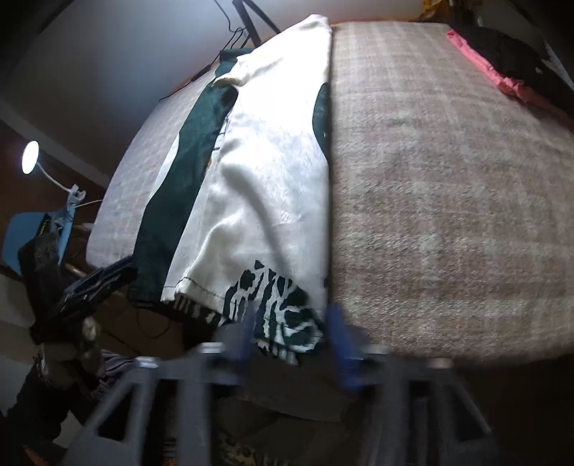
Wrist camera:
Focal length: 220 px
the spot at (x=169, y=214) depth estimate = 228 mm
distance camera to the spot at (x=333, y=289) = 140 mm
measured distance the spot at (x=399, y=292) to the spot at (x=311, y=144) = 133 mm
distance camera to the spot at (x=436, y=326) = 104 mm
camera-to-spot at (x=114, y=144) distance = 879 mm
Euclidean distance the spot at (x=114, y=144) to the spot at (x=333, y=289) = 1381 mm
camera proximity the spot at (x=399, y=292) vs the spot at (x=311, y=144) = the spot at (x=399, y=292)
